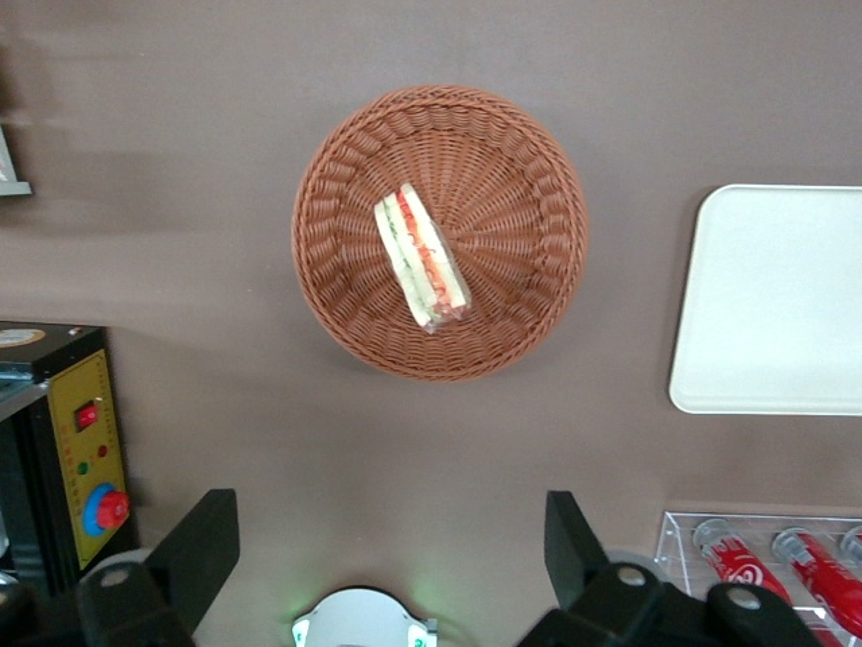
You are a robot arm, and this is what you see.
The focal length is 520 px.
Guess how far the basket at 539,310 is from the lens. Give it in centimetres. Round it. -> 55 centimetres
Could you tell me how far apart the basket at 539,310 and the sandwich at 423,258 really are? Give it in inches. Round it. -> 6 inches
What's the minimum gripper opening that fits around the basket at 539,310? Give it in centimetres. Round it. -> 29 centimetres
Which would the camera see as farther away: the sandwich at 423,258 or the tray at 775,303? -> the tray
